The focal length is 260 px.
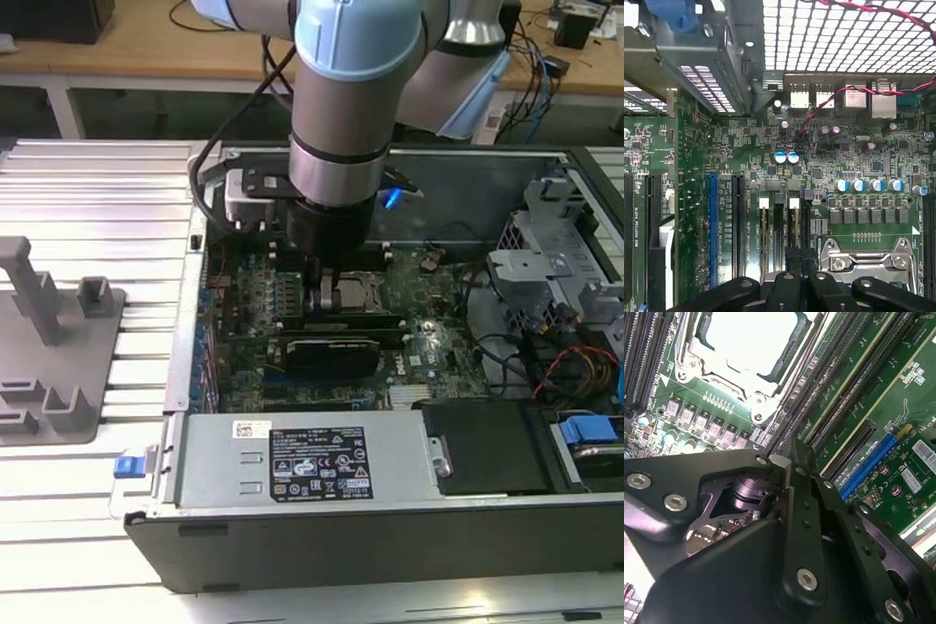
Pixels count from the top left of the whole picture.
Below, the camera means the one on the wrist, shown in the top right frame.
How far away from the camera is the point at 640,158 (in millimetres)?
188

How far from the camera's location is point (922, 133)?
0.647ft

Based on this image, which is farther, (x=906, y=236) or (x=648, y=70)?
(x=906, y=236)

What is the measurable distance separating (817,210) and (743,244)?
60mm

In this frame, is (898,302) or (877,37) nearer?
(898,302)

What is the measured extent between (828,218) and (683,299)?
0.109 meters

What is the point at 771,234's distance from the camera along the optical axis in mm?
188

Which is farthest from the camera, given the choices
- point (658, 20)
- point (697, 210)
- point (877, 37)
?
point (697, 210)

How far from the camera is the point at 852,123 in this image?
0.195m

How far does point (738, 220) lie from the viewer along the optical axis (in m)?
0.185

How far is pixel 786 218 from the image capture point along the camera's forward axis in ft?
0.616

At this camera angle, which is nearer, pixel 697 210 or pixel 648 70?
pixel 648 70

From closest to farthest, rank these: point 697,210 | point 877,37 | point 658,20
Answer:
point 658,20, point 877,37, point 697,210

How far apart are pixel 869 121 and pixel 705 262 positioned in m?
0.145

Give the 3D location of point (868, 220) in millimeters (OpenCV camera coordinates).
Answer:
(67, 48, 191)

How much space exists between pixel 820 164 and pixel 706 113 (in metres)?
0.089

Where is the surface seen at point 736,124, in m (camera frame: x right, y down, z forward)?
(-0.032, -0.024, 0.192)

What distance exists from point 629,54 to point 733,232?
0.439 ft

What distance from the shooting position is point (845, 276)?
0.603ft

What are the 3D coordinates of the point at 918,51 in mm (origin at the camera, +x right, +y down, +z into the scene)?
(71, -54, 131)

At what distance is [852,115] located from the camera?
188 mm

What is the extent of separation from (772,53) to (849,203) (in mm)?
120

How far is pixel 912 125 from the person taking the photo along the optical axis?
0.647 ft
